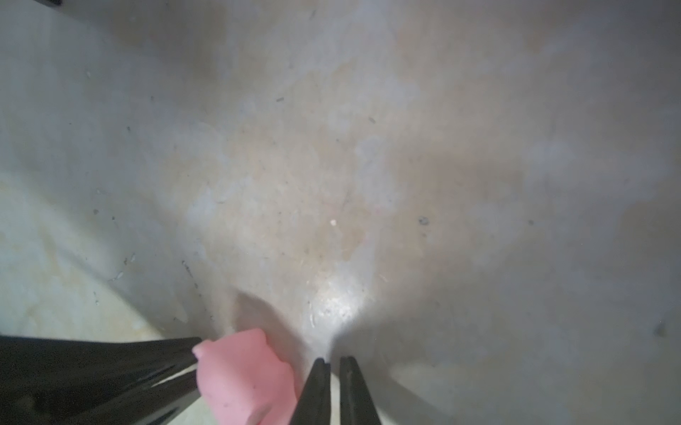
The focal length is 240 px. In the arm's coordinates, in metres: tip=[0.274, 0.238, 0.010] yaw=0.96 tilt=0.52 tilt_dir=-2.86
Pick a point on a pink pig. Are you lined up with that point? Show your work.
Pink pig: at (244, 379)
Where the gripper would land: (348, 360)
Offset right in the image ≈ -0.034 m
Offset up in the image ≈ -0.004 m
Image right, in the arm's axes = (cos(yaw), sin(yaw)) = (cos(0.96), sin(0.96)) = (0.574, 0.819)
Image up, in the arm's axes = (-sin(yaw), cos(yaw)) = (-0.819, 0.574)
Move = offset right × image right + offset up × image up = -0.034 × (0.574, 0.819) + (-0.004) × (-0.819, 0.574) = (-0.016, -0.030) m
New position = tip + move = (0.274, 0.238) + (-0.016, -0.030) = (0.258, 0.208) m
Length of the move = √((-0.016)² + (-0.030)²) = 0.034 m
Lined up (within 0.02 m)? 0.034 ≥ 0.02, so no
